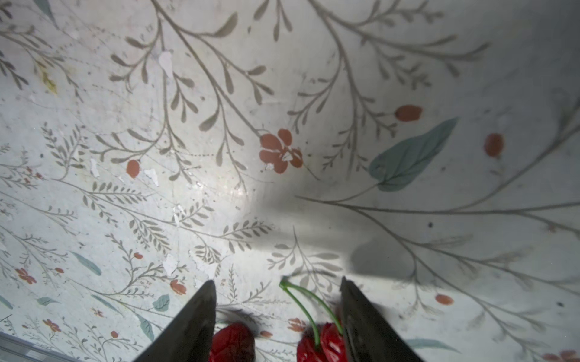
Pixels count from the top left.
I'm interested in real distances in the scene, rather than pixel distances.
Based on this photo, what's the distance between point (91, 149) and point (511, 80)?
roughly 178 millimeters
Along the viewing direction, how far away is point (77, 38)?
roughly 87 millimeters
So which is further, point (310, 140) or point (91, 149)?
point (91, 149)
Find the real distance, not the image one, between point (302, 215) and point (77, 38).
roughly 122 millimeters
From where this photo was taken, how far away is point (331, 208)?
roughly 92 millimeters
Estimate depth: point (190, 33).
roughly 77 millimeters
